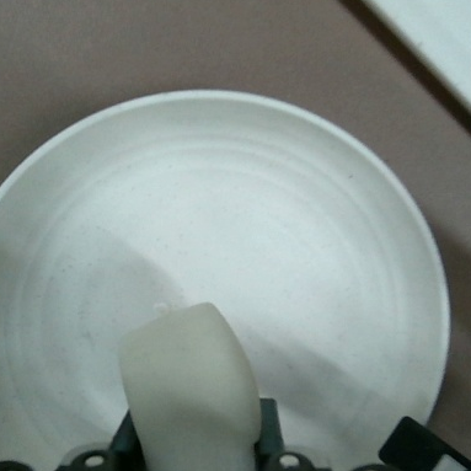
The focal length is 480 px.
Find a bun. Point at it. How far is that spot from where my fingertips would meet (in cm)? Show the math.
Where the fingertips would meet: pixel (203, 443), depth: about 16.4 cm
Bun: pixel (191, 424), depth: about 13.0 cm
Forward = object depth - fingertip depth = 13.0 - 16.4 = -3.4 cm
Right of the fingertips: about -0.1 cm
Down from the fingertips: about -1.8 cm
Total distance = sqrt(forward^2 + right^2 + down^2) = sqrt((-3.4)^2 + (-0.1)^2 + (-1.8)^2) = 3.8 cm
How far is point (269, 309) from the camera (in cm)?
20.8
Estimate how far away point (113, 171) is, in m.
0.185
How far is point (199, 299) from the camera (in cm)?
20.4
